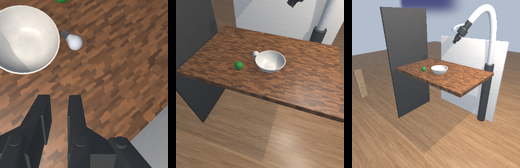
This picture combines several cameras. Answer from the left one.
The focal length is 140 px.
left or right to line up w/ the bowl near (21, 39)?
left
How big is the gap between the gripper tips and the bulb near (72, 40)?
10 in
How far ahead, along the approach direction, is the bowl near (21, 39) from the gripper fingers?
11 in
